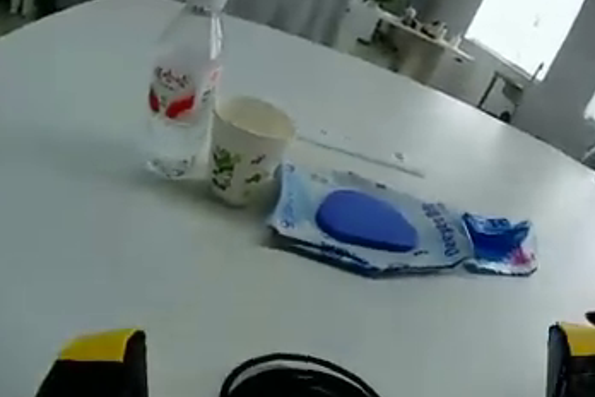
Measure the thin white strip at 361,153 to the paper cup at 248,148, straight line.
Roughly 25.3 centimeters.
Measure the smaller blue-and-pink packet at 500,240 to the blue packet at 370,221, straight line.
Roughly 18.6 centimeters.
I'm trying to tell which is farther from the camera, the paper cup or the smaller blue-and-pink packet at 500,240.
The smaller blue-and-pink packet.
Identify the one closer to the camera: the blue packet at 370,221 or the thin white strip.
The blue packet.
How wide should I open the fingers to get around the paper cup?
Roughly 6.0 centimeters.
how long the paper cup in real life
Roughly 9.5 centimeters.
